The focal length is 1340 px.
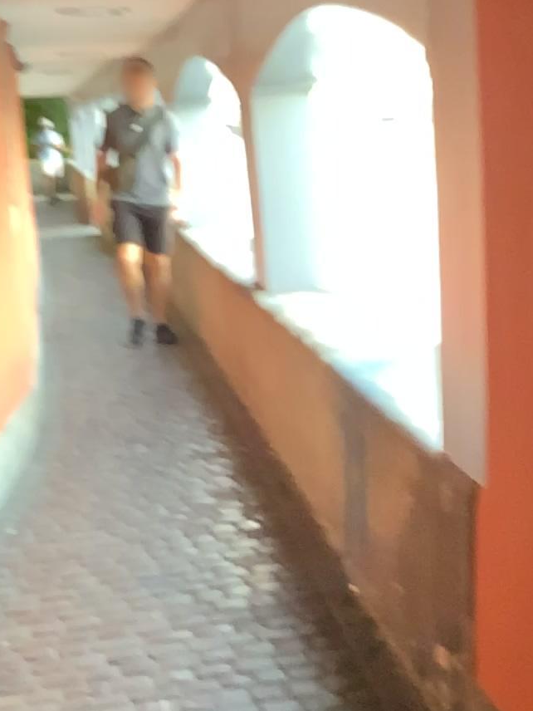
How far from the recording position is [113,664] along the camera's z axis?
137 inches

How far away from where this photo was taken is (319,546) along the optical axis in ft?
14.1

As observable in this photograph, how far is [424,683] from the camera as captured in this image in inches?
122

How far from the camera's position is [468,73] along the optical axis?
2.53m

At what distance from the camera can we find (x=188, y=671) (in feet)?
11.2

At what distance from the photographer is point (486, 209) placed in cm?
249

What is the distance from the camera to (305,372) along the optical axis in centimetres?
472
